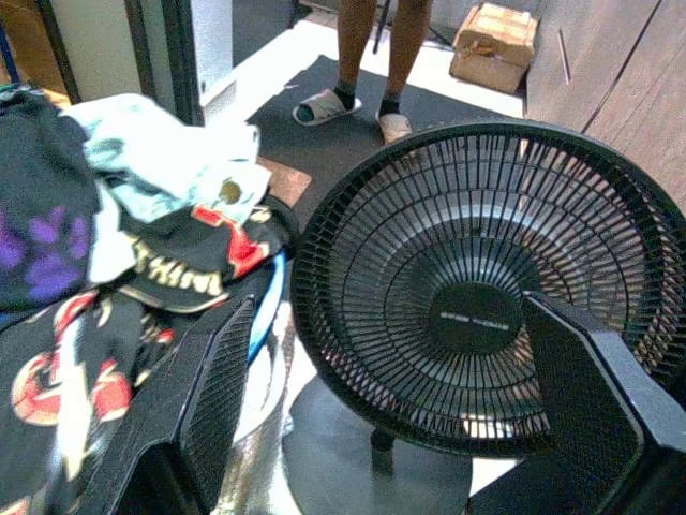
**Question:** How much further from the camera does the point at (375,343) appear to be than the point at (26,176)? Tell me briefly.
**Answer:** 13.9cm, approximately.

**Question:** How much further from the camera does the point at (638,90) appear to be than the black fan located at (481,310)? Tell me briefly.
**Answer:** 37.3cm, approximately.

**Question:** How much further from the camera does the point at (513,370) appear to be than the point at (224,151)? Tell me briefly.
**Answer:** 5.4cm, approximately.

**Question:** Estimate the camera's range to the point at (471,359). Tell me briefly.
**Answer:** 40.2cm.

**Question:** Can you tell how far the point at (381,288) is from the camera? Answer in a sentence.
**Answer:** The depth is 38.9cm.

